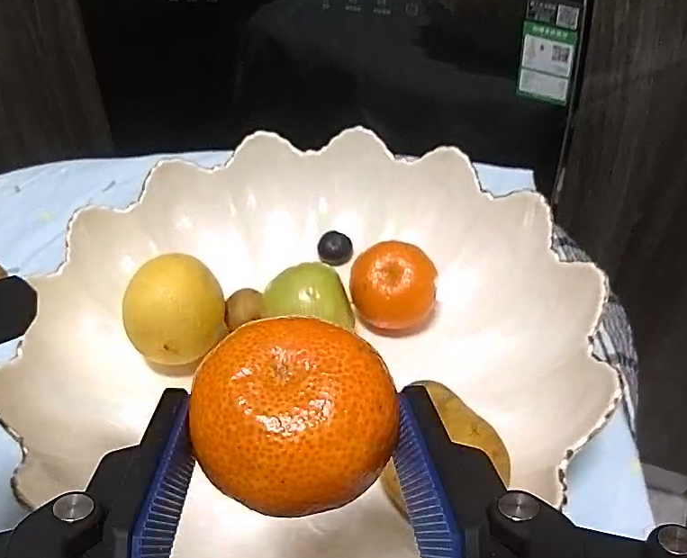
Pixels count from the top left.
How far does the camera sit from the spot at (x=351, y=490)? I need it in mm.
105 millimeters
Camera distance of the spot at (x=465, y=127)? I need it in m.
0.49 meters
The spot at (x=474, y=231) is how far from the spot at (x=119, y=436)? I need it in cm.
22 centimeters
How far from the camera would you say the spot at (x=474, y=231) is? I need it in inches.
12 inches
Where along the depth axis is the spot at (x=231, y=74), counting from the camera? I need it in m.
0.57 meters
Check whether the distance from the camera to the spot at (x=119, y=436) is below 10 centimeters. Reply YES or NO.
NO
